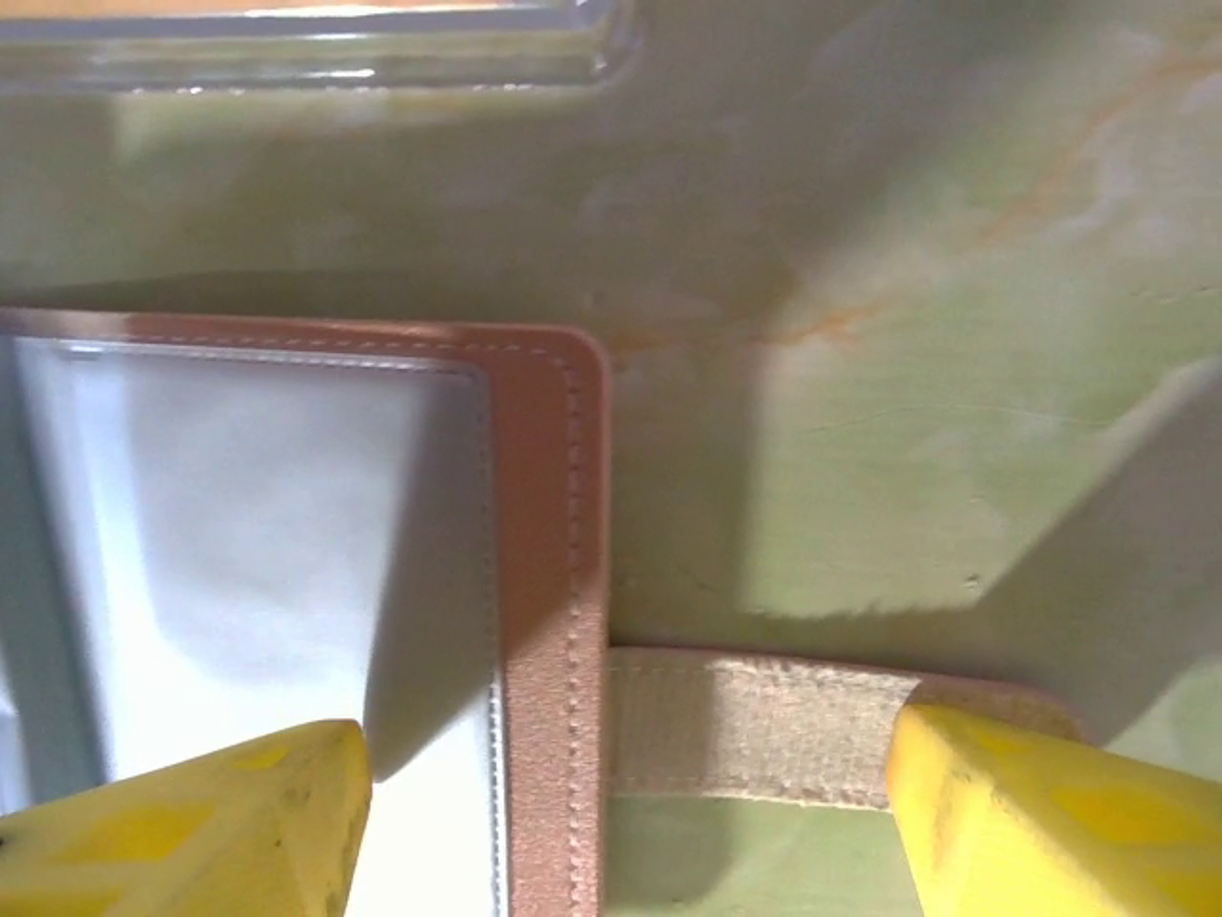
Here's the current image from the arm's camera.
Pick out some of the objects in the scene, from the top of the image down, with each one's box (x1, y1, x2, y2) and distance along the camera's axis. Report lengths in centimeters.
- clear plastic case: [0, 0, 638, 92], 8.6 cm
- brown leather wallet: [0, 309, 607, 917], 9.3 cm

